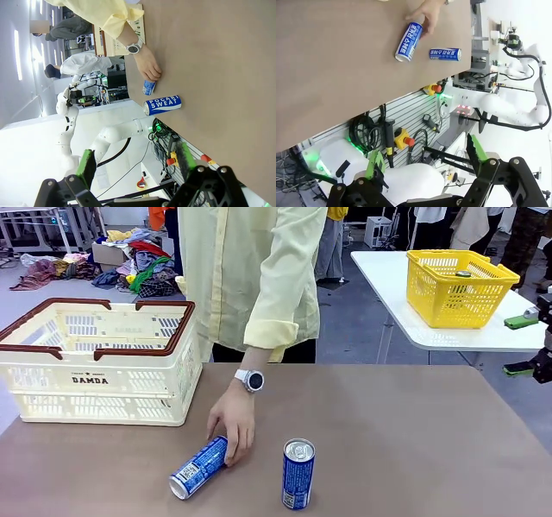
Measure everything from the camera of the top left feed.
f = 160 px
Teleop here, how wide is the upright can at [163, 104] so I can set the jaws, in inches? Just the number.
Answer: 1.9
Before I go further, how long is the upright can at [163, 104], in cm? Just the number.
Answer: 13.8
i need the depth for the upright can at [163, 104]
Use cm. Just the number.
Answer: 51.4
